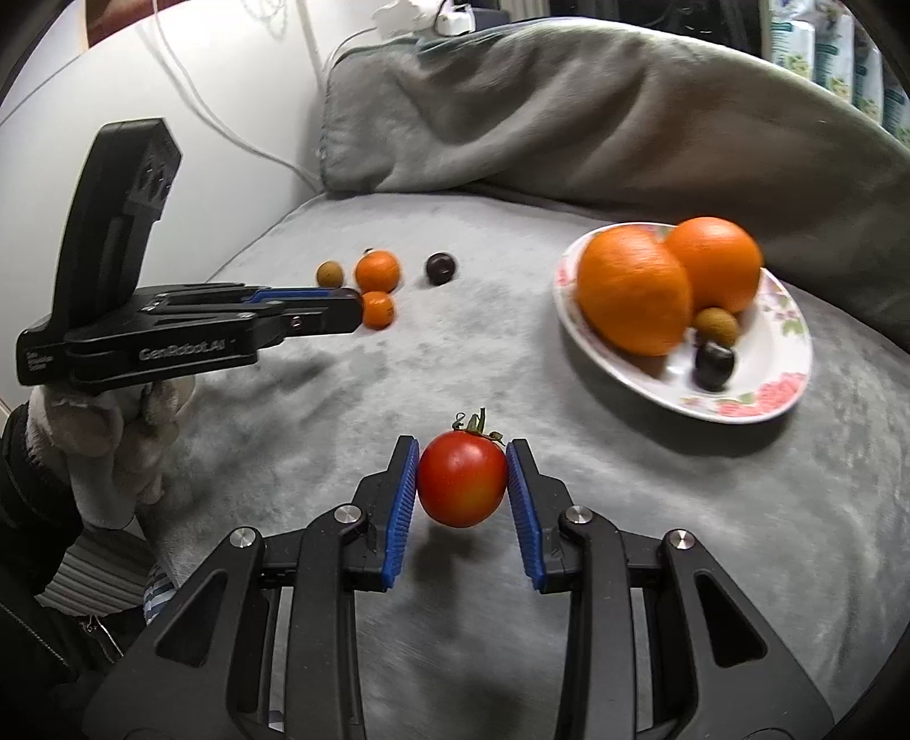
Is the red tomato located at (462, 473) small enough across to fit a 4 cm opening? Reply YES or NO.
YES
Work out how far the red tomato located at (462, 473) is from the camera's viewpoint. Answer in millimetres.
About 103 mm
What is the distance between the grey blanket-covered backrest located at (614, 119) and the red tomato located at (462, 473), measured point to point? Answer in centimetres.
About 29.7 cm
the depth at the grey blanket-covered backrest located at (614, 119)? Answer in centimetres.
About 22.3 cm
